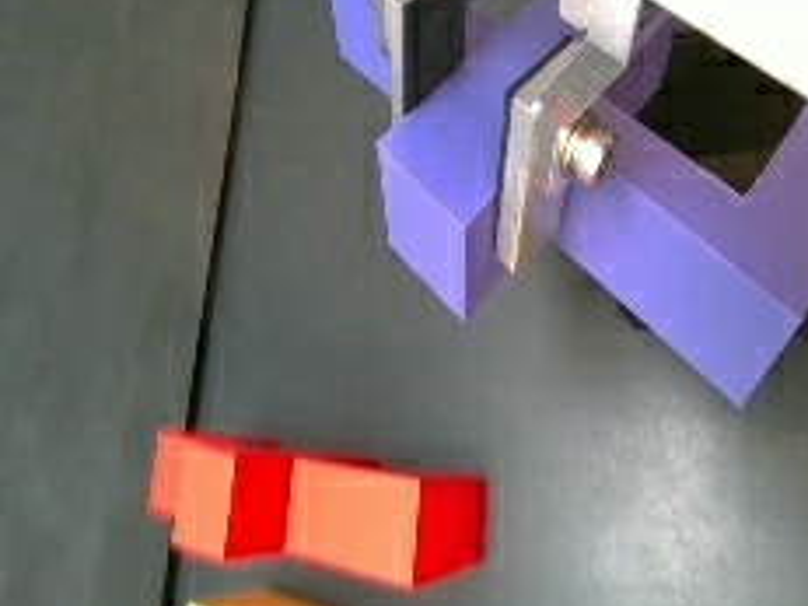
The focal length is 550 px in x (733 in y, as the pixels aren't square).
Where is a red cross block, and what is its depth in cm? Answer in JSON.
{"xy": [393, 530], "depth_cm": 21.1}
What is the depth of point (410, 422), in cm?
29.1
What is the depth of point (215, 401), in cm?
36.0
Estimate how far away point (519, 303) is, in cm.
27.4
